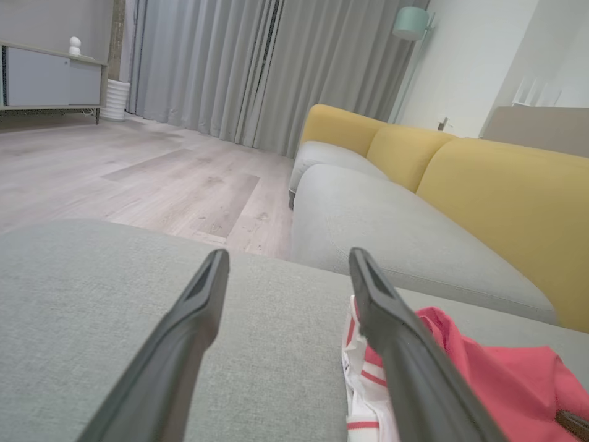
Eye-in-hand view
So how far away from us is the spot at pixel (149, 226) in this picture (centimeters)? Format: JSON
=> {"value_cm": 115.9}
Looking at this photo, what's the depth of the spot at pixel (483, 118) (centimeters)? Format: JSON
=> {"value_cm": 177.1}
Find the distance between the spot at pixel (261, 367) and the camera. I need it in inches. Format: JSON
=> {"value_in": 8.9}
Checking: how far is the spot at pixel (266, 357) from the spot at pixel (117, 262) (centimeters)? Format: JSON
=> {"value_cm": 19.3}
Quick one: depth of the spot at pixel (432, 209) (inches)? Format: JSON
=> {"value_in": 46.0}
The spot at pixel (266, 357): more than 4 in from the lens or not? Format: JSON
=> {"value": true}
